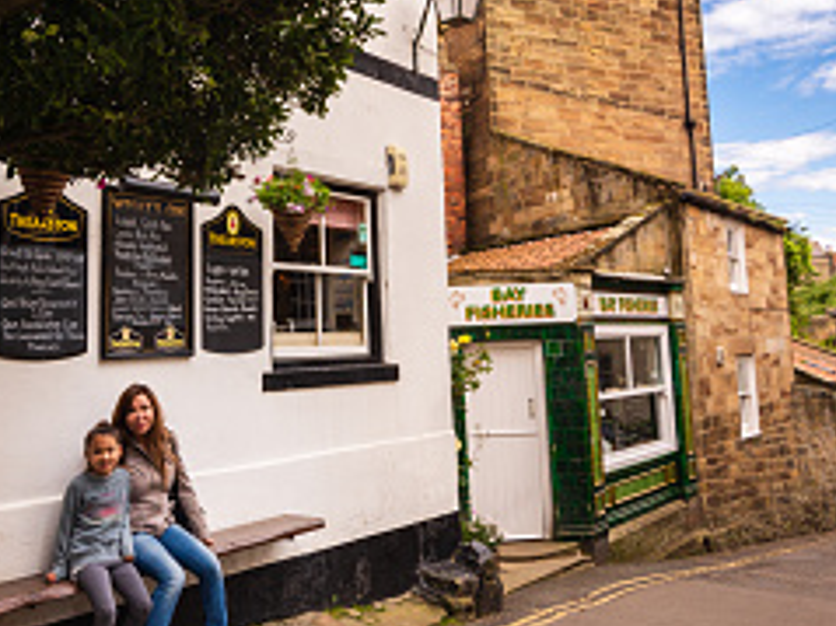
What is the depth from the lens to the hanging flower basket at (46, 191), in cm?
465.2
